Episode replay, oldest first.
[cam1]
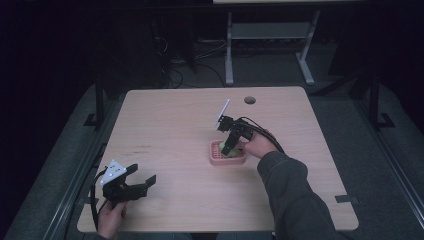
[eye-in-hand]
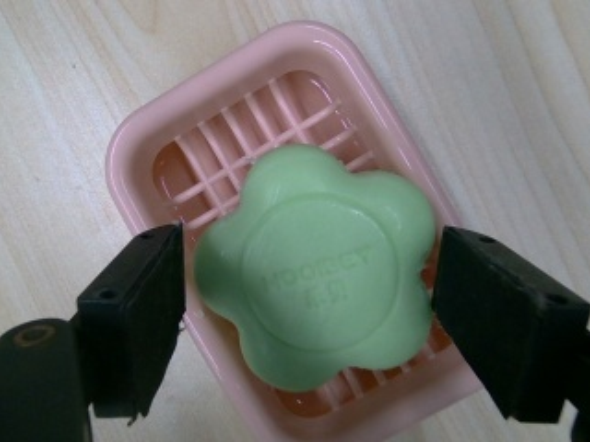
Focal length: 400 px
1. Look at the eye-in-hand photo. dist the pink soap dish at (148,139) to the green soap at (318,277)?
around 2.5 inches
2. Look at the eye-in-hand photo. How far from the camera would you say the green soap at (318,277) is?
around 3.7 inches
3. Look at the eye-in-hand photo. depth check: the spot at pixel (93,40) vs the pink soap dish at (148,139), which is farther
the spot at pixel (93,40)
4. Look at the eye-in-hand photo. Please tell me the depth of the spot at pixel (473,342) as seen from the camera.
around 3.4 inches
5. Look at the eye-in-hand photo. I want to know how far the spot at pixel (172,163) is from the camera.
around 5.1 inches
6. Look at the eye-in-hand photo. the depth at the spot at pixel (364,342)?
around 3.8 inches
